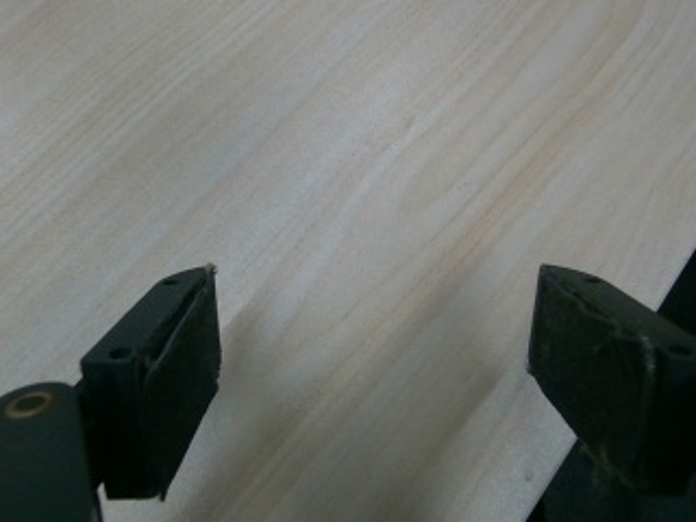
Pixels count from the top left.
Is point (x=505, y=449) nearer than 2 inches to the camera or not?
No

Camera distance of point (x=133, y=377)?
2.5 inches

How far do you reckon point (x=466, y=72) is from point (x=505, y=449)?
4.1 inches

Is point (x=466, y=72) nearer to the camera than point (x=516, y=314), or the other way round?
Point (x=516, y=314)

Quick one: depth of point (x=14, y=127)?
5.0 inches

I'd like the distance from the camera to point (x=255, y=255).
4.8 inches

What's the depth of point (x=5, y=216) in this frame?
4.7 inches

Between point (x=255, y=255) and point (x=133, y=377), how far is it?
2.4 inches

